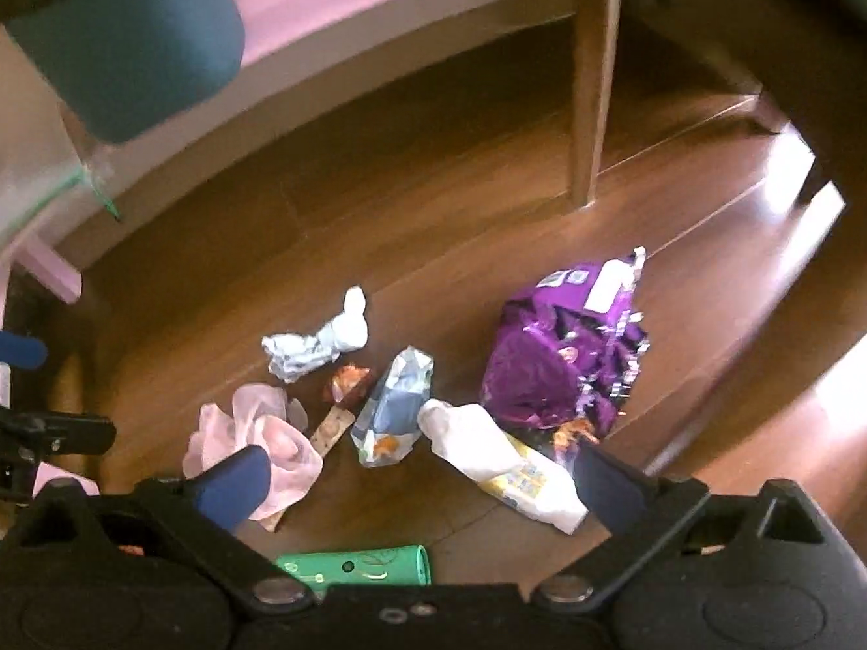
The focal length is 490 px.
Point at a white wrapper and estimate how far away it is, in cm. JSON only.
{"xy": [501, 457], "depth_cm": 39.7}
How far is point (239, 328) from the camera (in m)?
0.594
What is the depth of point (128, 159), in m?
0.664
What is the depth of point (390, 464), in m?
0.453
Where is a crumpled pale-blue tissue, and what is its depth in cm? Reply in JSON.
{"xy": [315, 343], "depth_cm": 50.8}
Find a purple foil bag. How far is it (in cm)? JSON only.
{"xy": [563, 350], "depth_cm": 42.4}
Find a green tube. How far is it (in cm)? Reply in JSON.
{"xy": [358, 565], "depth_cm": 38.3}
